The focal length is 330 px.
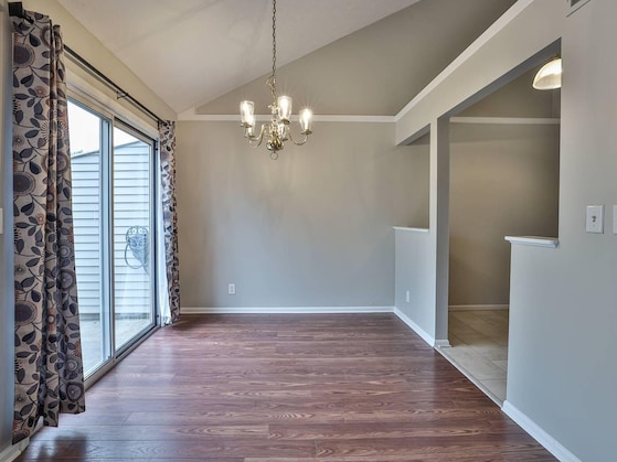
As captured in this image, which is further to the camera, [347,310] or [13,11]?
[347,310]

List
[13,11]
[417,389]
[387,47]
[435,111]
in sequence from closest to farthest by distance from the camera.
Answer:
[13,11]
[417,389]
[435,111]
[387,47]

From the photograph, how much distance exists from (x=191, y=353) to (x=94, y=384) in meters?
0.77

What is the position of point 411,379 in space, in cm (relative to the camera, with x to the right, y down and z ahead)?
(77, 113, 250)

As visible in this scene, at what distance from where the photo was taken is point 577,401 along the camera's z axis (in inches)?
63.2

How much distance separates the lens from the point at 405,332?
139 inches

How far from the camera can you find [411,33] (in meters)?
3.69

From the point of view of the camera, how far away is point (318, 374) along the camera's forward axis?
2561 millimetres

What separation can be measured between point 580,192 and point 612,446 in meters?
1.11

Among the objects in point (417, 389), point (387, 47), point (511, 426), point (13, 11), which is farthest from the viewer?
point (387, 47)

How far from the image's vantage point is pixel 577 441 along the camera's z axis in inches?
63.2

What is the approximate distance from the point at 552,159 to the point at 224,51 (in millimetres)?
4261

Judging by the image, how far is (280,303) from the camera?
4.17 m

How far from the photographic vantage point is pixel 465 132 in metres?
4.32

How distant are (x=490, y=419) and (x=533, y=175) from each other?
11.5ft

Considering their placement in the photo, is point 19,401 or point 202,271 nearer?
point 19,401

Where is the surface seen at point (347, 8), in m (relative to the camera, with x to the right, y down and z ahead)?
(0.37, -2.18, 3.21)

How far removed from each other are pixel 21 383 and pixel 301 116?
7.58 feet

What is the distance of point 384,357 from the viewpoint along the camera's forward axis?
2891mm

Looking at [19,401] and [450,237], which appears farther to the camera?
[450,237]

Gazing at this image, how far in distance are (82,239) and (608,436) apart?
3209 millimetres

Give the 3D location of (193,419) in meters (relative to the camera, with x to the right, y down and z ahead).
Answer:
(-0.70, 1.15, 1.97)

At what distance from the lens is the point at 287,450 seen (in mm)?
1725
